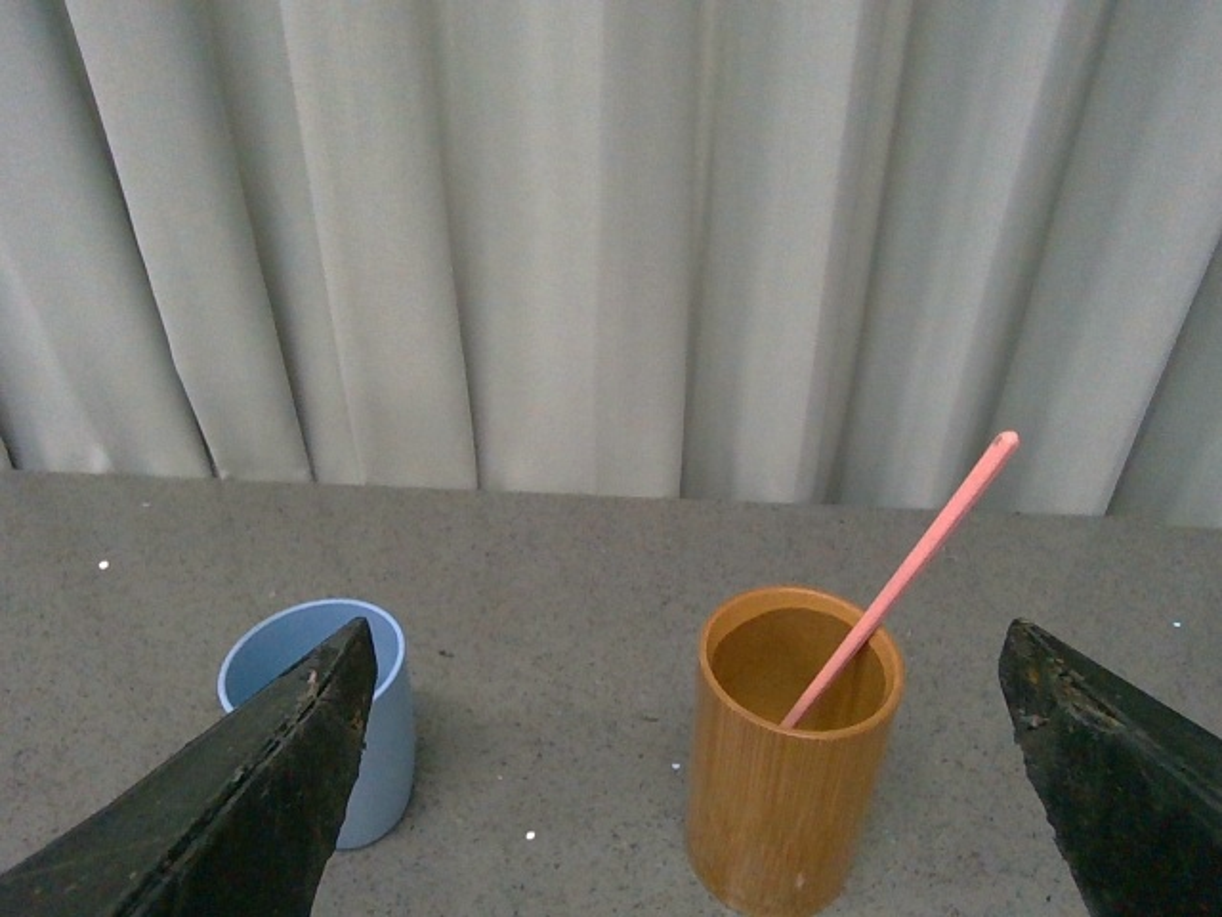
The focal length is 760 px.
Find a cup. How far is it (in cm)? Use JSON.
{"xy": [778, 797], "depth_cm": 29.7}
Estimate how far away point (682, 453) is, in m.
0.65
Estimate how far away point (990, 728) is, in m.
0.43
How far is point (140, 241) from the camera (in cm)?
52.8
